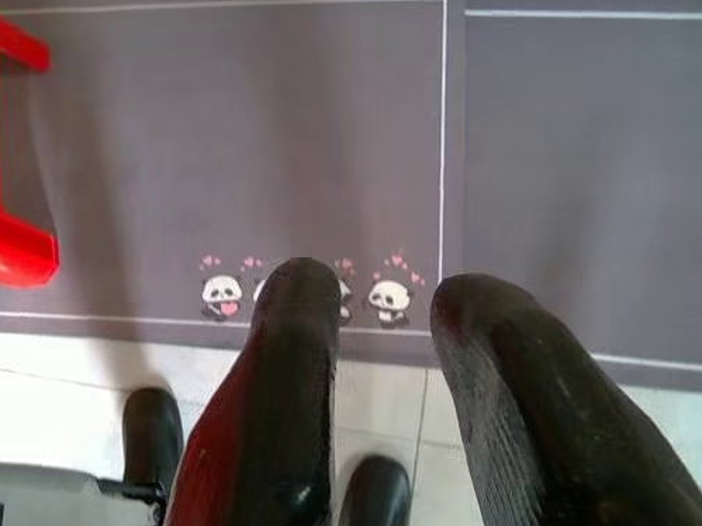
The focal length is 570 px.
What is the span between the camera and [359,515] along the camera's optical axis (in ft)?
1.955

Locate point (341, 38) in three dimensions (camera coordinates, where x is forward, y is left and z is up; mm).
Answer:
(702, 13, 277)

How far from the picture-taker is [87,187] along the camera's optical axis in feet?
2.297

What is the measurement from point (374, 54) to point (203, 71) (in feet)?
0.712

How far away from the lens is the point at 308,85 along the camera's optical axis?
695 millimetres

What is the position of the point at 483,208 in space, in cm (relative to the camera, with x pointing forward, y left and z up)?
(66.3, -15.1, 6.3)

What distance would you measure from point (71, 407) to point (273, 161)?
39.2 centimetres

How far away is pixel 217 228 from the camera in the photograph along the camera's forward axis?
0.679m

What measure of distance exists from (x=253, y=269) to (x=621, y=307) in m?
0.415

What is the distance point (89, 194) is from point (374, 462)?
0.478m

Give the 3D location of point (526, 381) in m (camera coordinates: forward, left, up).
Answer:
(0.068, -0.021, -0.014)

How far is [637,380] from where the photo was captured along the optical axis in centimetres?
63.2

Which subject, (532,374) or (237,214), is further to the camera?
(237,214)

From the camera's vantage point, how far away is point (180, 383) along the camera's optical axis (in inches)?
26.15

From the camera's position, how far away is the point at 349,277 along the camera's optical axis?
659 millimetres

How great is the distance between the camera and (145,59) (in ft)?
2.357

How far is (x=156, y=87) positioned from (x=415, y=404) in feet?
1.657

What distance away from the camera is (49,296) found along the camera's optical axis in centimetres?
68.7

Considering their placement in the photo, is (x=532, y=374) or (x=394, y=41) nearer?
(x=532, y=374)

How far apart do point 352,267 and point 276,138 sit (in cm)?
18.5
